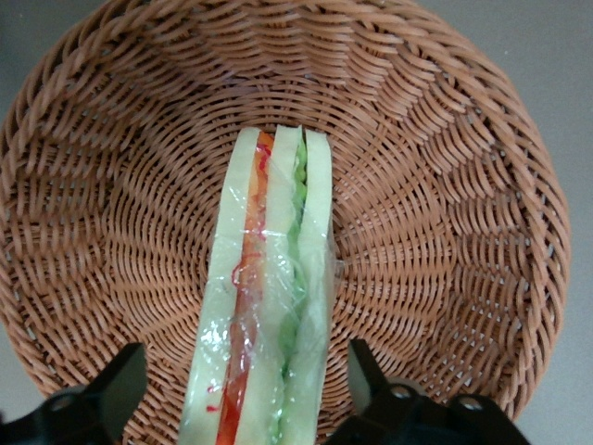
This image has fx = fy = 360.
Q: The spot at pixel column 441, row 396 — depth? No need to be exact. Use a full sentence.
A: The camera depth at the spot at pixel column 441, row 396 is 206 mm.
Q: What's the z-distance of the spot at pixel column 446, row 164 from the camera? No need to be exact. Use a full sentence.
A: From the viewpoint of this photo, the spot at pixel column 446, row 164 is 186 mm away.
Q: Along the viewing direction, how far away is the spot at pixel column 534, row 341? No need to be exact. Use a full sentence.
A: The z-distance from the camera to the spot at pixel column 534, row 341 is 167 mm.
Q: Which is farther away in this picture, the spot at pixel column 397, row 15 or the spot at pixel column 37, row 365? Use a full sentence.
A: When the spot at pixel column 397, row 15 and the spot at pixel column 37, row 365 are compared by camera distance, the farther is the spot at pixel column 37, row 365.
Q: Say which is more distant from the camera: the spot at pixel column 504, row 226 or the spot at pixel column 141, row 197. Use a full sentence.
A: Out of the spot at pixel column 504, row 226 and the spot at pixel column 141, row 197, the one further from the camera is the spot at pixel column 141, row 197.
